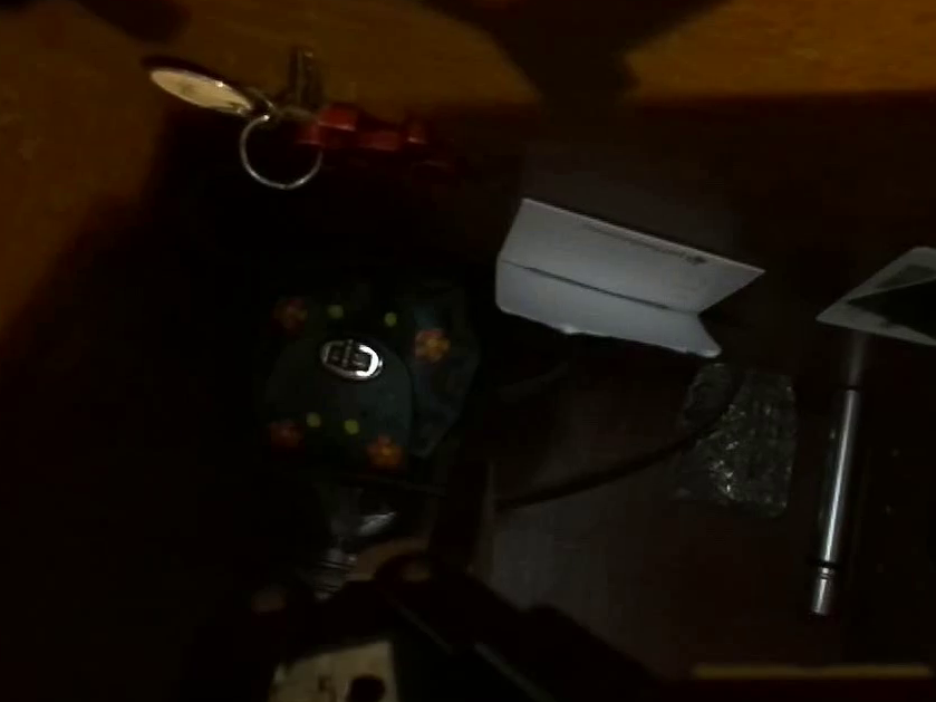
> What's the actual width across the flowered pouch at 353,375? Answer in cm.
About 8.7 centimeters across.
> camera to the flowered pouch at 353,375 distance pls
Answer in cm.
The flowered pouch at 353,375 sits about 34.3 centimeters away.
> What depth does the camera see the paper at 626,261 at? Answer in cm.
31.5 centimeters, roughly.
